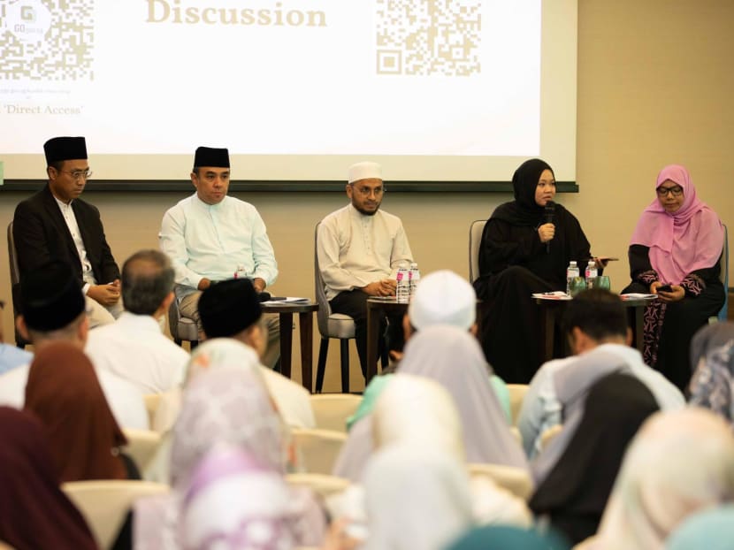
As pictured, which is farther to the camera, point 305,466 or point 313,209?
point 313,209

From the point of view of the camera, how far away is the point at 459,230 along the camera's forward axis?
1173 centimetres

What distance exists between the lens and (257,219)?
10251 millimetres

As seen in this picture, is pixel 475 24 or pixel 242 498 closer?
pixel 242 498

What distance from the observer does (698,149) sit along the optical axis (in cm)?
1208

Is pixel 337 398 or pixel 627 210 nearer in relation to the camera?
pixel 337 398

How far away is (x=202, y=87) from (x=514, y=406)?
19.1 feet

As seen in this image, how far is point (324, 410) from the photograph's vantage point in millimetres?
5092

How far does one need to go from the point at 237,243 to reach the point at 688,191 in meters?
2.62

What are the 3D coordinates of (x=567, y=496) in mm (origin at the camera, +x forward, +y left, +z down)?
(3563, -390, 432)

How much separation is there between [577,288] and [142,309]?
377 cm

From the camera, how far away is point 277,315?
392 inches

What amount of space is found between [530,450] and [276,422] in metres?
2.16

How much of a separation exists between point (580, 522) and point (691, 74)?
8.78 meters

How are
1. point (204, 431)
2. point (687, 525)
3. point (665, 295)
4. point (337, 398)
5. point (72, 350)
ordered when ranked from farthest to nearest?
point (665, 295)
point (337, 398)
point (72, 350)
point (204, 431)
point (687, 525)

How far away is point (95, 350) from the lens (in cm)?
557

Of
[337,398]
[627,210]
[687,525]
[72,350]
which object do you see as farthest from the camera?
[627,210]

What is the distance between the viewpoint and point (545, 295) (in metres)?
9.17

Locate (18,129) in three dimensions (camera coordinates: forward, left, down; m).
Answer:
(10.61, 2.03, -0.84)

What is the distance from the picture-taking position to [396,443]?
2.81m

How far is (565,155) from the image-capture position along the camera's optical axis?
11.5m

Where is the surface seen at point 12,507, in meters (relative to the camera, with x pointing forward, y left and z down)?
(2.96, 0.57, 0.38)

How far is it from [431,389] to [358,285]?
6987 mm
